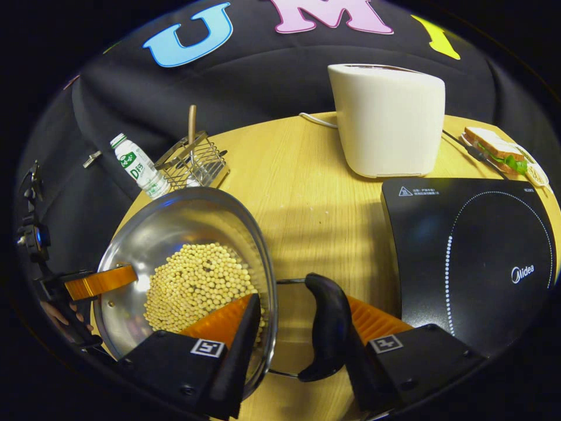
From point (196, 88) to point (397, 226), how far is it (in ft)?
2.35

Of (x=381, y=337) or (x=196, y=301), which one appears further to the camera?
(x=196, y=301)

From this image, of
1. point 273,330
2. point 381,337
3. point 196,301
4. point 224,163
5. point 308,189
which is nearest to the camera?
point 381,337

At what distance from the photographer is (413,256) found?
0.11 meters

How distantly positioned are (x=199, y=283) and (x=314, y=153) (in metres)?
0.28

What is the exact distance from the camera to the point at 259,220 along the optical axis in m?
0.24

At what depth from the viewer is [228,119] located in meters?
0.58

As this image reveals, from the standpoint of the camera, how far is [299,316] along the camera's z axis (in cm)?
14.6

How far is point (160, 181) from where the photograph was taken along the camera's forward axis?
357 millimetres

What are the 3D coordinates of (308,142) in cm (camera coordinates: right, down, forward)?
(5.3, -14.9, 34.1)

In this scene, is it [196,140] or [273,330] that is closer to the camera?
[273,330]

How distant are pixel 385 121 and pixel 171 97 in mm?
691

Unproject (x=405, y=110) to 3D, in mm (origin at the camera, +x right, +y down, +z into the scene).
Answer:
(125, -118, 133)

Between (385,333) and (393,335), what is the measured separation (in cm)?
1.2

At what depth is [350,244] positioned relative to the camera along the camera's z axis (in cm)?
18.0

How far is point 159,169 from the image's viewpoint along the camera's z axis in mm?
252

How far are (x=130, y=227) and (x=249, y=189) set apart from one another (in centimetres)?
19.6

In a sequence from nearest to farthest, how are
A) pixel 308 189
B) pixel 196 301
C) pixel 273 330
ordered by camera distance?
1. pixel 273 330
2. pixel 196 301
3. pixel 308 189

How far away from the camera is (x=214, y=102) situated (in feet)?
1.74

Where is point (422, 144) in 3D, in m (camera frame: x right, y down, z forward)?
(0.164, -0.090, 0.161)

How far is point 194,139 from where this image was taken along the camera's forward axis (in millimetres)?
287

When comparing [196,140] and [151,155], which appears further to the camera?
[151,155]

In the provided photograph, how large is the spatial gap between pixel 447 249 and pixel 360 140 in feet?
0.52
